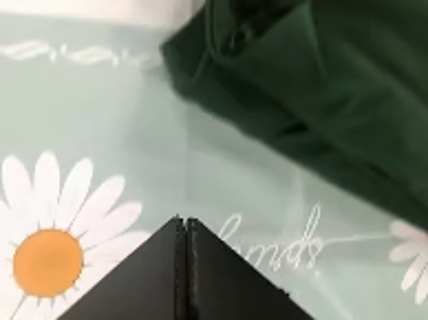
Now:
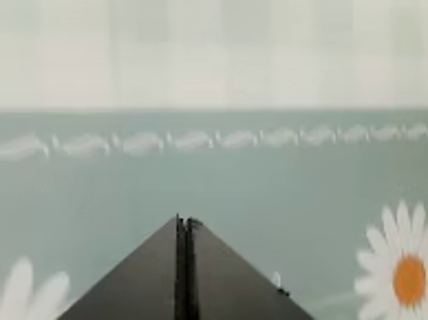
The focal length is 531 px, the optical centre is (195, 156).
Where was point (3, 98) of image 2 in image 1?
[78, 8]
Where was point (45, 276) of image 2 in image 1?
[104, 184]
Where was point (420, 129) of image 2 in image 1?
out of view
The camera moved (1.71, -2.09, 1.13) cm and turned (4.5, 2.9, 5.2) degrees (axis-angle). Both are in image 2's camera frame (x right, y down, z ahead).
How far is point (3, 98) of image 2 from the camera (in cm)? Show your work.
Match in image 1: (78, 8)
Lens distortion: small
With the camera's turn undone = (78, 8) rotated by (-4.5, -2.9, -5.2) degrees = (41, 63)
Disparity in x = 41 - 3 = 38 px
Pixels from centre = 41 - 195 = -154 px
Depth = (focal length * move right - pixels from centre * move ahead) / disparity = (531 * 1.71 - (-154) * 1.13) / 38 = (908.01 - (-174.02)) / 38 = 1082.03 / 38 = 28.5 cm
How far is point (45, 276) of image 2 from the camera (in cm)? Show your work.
Match in image 1: (104, 184)
Lens distortion: small
With the camera's turn undone = (104, 184) rotated by (-4.5, -2.9, -5.2) degrees = (80, 236)
Disparity in y = 236 - 276 = -40 px
Pixels from centre = 236 - 156 = 80 px
Depth = (focal length * move down - pixels from centre * move ahead) / disparity = (531 * (-2.09) - 80 * 1.13) / (-40) = (-1109.79 - 90.4) / (-40) = -1200.19 / (-40) = 30.0 cm
